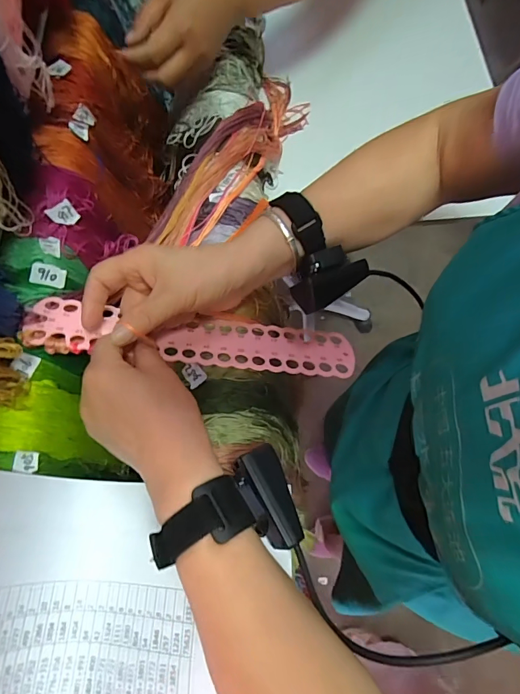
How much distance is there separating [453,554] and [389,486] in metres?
0.14

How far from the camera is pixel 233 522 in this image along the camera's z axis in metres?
0.24

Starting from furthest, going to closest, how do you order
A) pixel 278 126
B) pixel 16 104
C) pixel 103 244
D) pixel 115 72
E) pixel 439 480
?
pixel 278 126 → pixel 115 72 → pixel 103 244 → pixel 16 104 → pixel 439 480

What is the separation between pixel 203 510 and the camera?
24.3 centimetres

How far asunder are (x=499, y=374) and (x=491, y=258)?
3.02 inches

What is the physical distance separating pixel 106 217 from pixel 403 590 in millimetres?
516

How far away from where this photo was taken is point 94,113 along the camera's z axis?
48.6 cm

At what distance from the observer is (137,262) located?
0.34 metres

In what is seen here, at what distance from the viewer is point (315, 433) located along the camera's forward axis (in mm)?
1320

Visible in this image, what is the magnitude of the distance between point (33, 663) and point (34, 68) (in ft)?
1.67

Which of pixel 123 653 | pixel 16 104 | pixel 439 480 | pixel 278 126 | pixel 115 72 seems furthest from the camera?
pixel 278 126

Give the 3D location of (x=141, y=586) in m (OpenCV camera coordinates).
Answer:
(-0.097, 0.194, 0.337)

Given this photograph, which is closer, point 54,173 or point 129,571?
point 129,571

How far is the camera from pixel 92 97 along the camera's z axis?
0.48m

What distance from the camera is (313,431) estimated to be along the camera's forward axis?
131.9cm

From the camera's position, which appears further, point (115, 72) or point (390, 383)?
point (115, 72)

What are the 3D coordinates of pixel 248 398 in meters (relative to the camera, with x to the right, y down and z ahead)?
(-0.010, 0.048, 0.383)

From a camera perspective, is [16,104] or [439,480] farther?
[16,104]

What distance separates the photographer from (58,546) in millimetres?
339

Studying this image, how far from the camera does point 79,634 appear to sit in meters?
0.33

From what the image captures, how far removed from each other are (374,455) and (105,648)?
0.28 m

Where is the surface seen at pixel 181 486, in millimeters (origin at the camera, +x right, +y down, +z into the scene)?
(-47, 85, 251)

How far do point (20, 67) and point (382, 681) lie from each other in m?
1.19
